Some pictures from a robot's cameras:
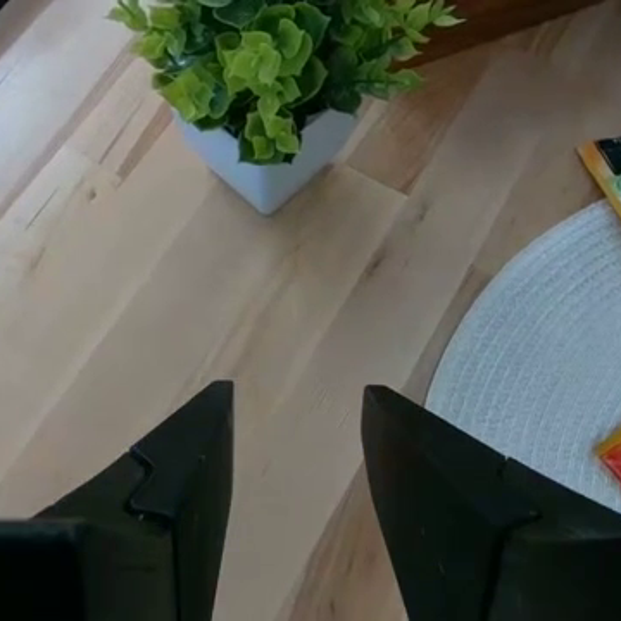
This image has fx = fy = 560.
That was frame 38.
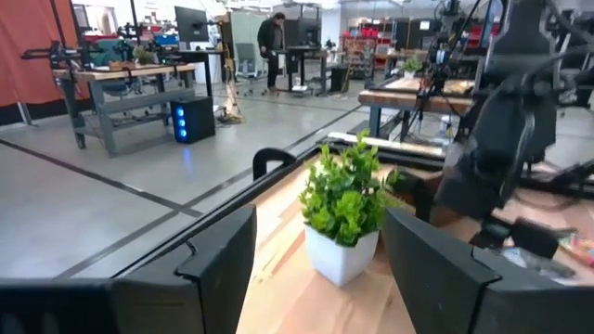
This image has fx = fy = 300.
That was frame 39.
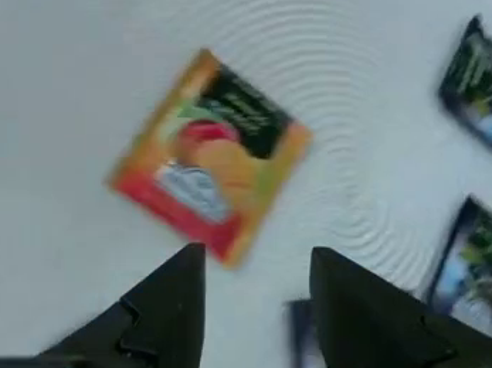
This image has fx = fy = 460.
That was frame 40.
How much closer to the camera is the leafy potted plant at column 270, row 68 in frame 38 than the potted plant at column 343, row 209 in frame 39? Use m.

0.137 m

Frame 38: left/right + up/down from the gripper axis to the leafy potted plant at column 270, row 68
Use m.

0.007 m to the left, 0.068 m up

